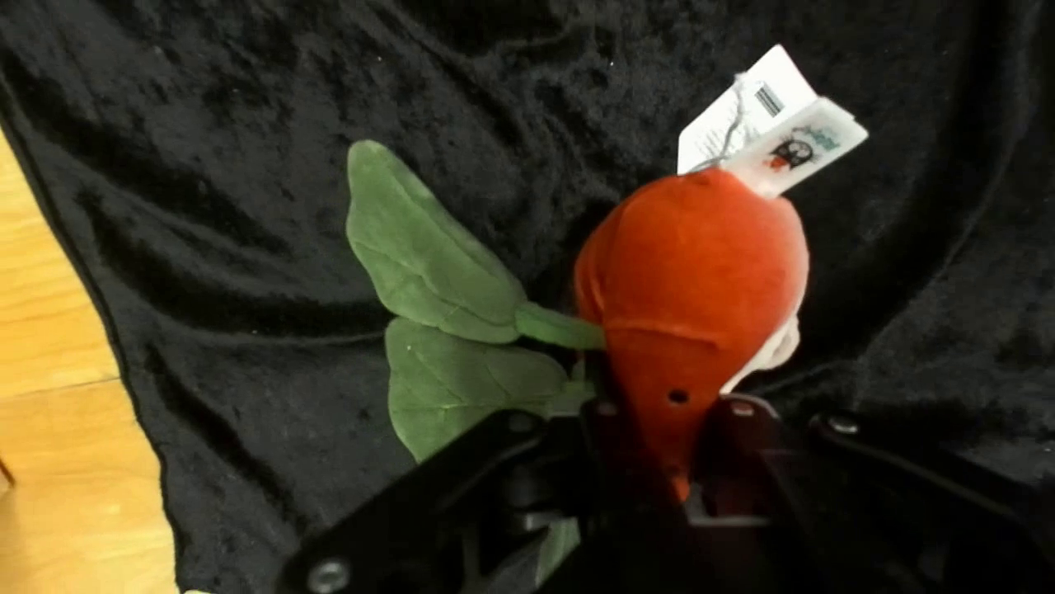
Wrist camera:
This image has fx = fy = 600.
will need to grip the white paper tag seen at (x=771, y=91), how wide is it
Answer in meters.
0.018 meters
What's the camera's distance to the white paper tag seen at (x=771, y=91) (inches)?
7.6 inches
